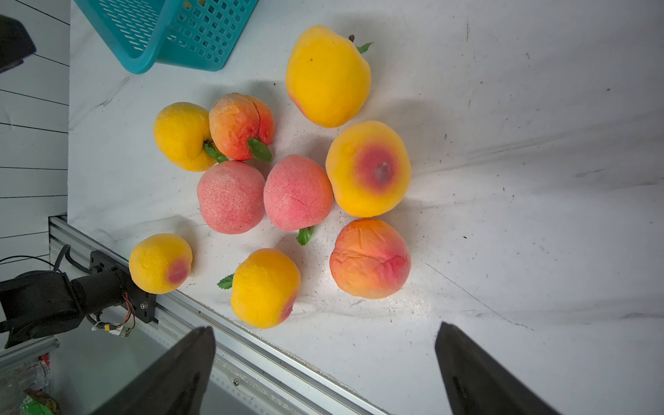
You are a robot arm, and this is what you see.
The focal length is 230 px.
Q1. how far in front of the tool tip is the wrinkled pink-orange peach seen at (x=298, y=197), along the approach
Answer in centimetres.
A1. Roughly 13.1 centimetres ahead of the tips.

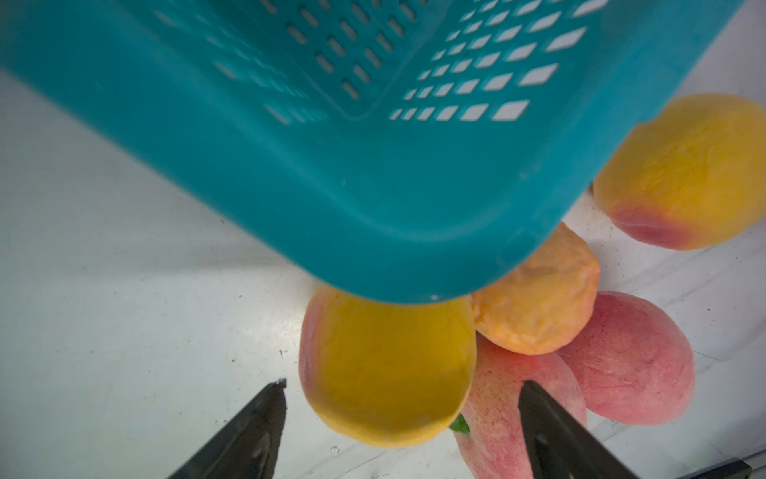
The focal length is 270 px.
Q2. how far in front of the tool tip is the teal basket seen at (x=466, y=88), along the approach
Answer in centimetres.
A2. Roughly 3.7 centimetres ahead of the tips.

